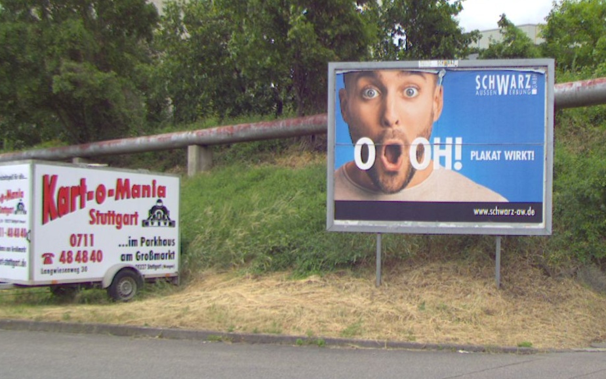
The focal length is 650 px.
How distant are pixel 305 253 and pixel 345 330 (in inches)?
151

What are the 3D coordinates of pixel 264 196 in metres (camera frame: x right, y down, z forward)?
(-0.88, 0.17, 15.37)

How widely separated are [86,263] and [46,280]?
747mm

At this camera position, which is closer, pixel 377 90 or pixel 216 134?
pixel 377 90

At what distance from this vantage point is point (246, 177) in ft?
58.6

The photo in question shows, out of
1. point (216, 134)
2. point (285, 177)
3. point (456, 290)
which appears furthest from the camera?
point (216, 134)

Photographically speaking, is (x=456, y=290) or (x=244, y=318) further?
(x=456, y=290)

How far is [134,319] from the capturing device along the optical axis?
30.3 feet

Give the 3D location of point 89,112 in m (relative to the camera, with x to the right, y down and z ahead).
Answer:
(-8.71, -2.99, 27.89)

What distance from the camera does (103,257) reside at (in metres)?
11.6

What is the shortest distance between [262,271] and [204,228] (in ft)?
9.47

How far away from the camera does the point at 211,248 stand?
45.8 ft

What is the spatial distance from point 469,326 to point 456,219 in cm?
238

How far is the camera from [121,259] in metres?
11.9

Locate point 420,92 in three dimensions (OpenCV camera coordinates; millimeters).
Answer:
(1996, -1577, 11056)

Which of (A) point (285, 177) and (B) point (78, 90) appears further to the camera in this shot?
(B) point (78, 90)

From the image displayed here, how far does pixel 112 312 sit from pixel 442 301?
4.86 m

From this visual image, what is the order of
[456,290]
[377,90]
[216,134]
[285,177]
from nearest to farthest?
[456,290], [377,90], [285,177], [216,134]

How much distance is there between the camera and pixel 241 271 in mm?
12608

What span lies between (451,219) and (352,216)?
1712 mm

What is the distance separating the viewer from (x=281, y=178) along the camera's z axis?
55.6 ft

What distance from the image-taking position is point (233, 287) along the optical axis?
38.3 ft

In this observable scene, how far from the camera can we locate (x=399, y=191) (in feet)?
36.4
